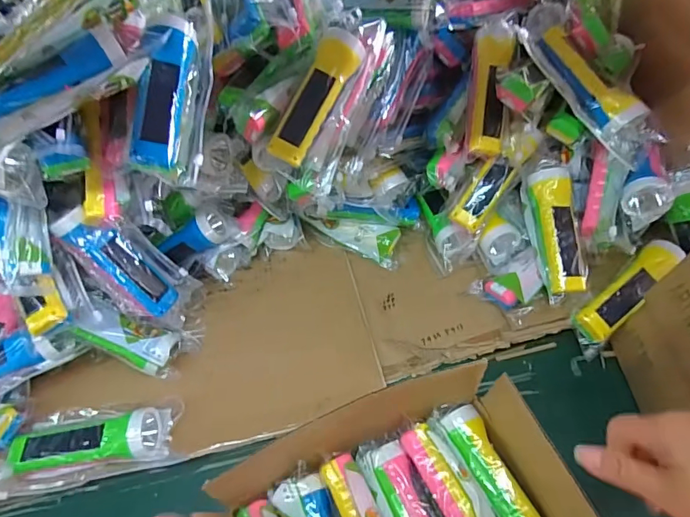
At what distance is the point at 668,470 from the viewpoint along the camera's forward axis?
0.913 ft

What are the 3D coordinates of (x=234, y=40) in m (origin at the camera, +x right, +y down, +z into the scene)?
(-0.127, -0.250, 0.509)

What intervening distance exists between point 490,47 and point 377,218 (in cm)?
27.5

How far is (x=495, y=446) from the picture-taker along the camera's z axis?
17.70 inches

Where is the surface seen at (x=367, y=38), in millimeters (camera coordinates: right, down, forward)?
(27, -263, 530)

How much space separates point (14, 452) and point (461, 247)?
23.72 inches

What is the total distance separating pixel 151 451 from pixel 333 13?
54.8 centimetres

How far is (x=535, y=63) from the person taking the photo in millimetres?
577

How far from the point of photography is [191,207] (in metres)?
0.626

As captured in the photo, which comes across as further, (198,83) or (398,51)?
(398,51)

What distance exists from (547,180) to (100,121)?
1.798ft

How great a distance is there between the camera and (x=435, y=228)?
0.672 m

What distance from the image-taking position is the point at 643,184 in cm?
55.0

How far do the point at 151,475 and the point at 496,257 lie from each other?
0.524m

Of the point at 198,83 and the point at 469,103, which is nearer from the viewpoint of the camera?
the point at 198,83

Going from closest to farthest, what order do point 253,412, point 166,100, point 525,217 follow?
point 166,100, point 253,412, point 525,217

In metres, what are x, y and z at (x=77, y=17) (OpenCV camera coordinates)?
(-0.263, -0.237, 0.436)

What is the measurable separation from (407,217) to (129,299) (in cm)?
40.3

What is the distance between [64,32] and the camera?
17.00 inches

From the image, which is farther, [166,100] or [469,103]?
[469,103]

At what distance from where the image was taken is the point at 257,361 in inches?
23.76

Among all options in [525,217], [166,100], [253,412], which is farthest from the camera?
[525,217]

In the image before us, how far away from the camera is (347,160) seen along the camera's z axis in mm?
554
